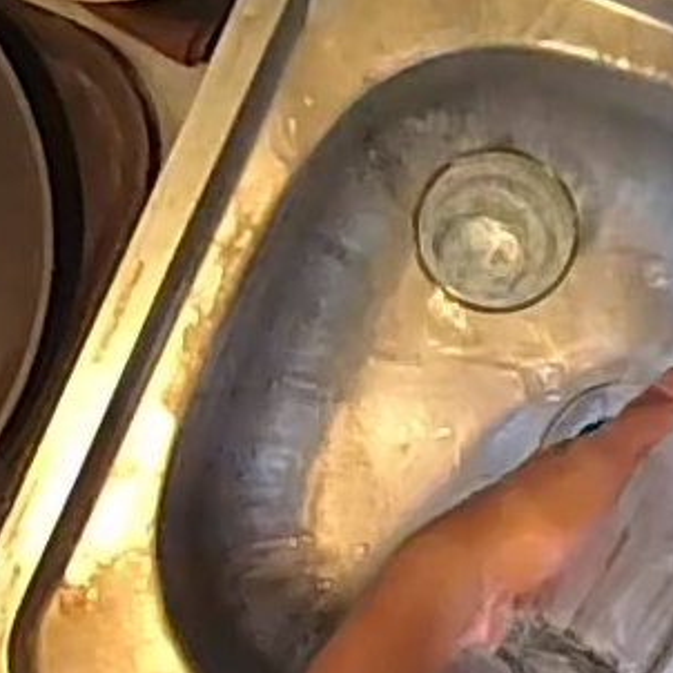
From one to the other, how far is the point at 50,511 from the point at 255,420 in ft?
0.433

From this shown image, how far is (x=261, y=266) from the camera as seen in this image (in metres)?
0.639

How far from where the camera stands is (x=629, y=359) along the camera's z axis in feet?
2.373

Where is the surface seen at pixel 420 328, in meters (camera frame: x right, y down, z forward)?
(0.049, -0.005, 0.732)

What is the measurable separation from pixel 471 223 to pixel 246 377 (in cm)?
16.0

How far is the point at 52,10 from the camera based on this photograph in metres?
0.631

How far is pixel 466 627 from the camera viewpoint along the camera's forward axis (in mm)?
494

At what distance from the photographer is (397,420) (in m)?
0.729

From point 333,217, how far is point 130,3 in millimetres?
163

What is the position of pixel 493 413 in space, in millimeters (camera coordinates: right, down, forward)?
(91, 44, 727)

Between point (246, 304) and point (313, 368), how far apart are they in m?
0.094

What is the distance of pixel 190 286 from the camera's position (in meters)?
0.611

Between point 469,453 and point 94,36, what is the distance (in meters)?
0.310

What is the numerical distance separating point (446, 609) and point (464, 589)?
13mm

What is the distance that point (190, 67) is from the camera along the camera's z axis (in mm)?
626

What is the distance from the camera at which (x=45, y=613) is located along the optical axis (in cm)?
60.6

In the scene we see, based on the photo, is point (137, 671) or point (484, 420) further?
point (484, 420)

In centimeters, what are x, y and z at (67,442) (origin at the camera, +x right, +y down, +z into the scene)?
(-12.8, 5.0, 60.5)

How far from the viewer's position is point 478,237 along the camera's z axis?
719 mm

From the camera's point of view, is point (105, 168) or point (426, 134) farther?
point (426, 134)
